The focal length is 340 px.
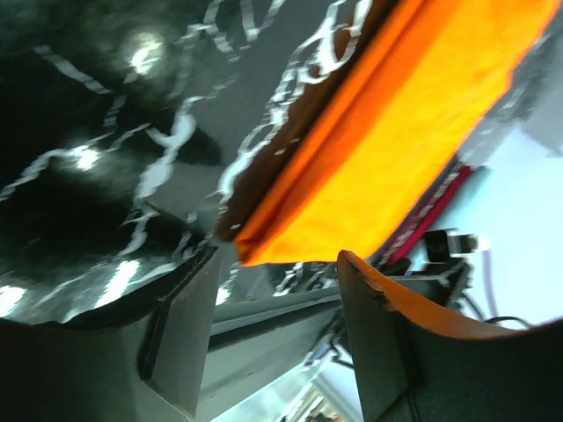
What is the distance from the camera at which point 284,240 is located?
0.170 m

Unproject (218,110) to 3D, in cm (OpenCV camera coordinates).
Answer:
(-2.0, -3.2, 10.5)

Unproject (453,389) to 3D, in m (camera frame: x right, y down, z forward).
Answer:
(0.028, 0.029, 0.056)

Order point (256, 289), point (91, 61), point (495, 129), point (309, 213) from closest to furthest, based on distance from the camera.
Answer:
point (91, 61) < point (309, 213) < point (256, 289) < point (495, 129)

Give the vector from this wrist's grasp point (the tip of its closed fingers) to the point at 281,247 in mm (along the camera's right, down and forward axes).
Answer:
(1, -2, 25)

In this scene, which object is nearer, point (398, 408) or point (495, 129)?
point (398, 408)

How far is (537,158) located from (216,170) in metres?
0.852

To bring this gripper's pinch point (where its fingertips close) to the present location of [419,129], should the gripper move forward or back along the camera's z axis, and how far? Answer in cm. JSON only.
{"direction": "forward", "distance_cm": 6.6}

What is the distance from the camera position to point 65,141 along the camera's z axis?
0.078 m

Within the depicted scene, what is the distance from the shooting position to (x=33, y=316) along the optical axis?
102 millimetres

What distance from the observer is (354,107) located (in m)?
0.146

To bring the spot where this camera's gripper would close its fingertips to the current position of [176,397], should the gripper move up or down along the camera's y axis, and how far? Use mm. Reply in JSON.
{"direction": "down", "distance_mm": 29}

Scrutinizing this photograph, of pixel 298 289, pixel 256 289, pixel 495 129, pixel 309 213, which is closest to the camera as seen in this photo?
pixel 309 213

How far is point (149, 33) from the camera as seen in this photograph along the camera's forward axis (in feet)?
0.252

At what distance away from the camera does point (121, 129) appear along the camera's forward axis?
8.6 centimetres

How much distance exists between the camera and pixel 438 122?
23.2 centimetres

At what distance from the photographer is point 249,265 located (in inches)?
6.26

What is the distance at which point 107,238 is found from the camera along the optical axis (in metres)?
0.105

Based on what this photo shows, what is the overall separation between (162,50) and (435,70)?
5.76 inches

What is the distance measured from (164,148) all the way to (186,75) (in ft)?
0.072

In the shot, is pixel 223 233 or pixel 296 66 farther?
pixel 223 233

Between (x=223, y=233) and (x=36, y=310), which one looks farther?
(x=223, y=233)

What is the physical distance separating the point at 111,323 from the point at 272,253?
0.103 m

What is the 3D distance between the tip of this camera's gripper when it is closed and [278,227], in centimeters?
1.4

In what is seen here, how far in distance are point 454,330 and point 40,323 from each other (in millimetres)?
115

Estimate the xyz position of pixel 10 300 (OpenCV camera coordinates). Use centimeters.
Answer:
(-7.5, 2.4, 9.3)

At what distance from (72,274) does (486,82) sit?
0.272 m
